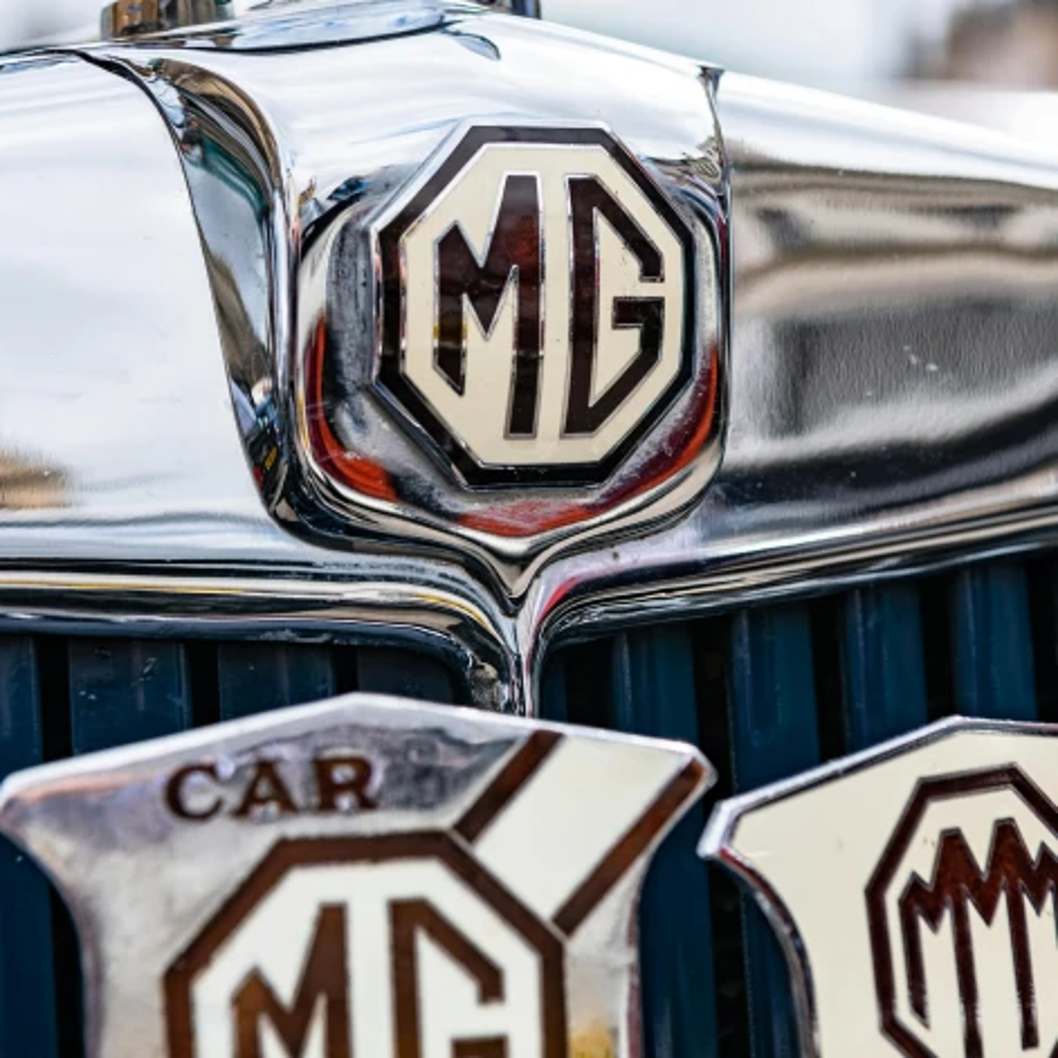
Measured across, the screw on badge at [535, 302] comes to 5.8 cm.
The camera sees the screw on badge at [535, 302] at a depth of 54.4 cm.
